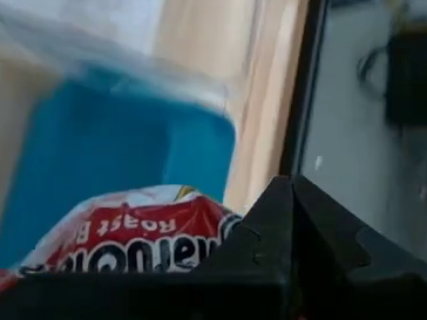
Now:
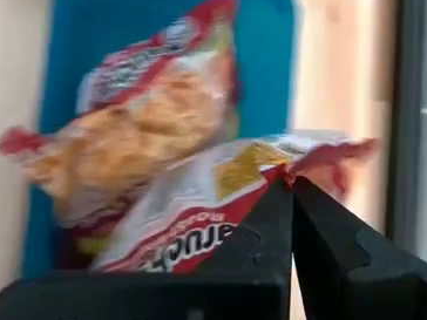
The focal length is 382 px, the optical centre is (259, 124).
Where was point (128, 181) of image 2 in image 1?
hidden
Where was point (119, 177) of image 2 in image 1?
hidden
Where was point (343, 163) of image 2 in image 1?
hidden
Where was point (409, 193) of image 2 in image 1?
hidden
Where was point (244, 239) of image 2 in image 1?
on the gripper
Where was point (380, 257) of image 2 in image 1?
on the gripper
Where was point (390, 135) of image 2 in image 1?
hidden
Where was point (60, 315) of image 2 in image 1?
on the gripper
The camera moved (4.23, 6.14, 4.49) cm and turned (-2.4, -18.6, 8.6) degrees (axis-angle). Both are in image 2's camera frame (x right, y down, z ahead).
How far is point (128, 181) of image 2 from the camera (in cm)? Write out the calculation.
Match in image 1: hidden, so can't triangulate
Depth ≈ 16.7 cm
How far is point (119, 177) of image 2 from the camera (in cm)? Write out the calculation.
Match in image 1: hidden, so can't triangulate
Depth ≈ 16.7 cm
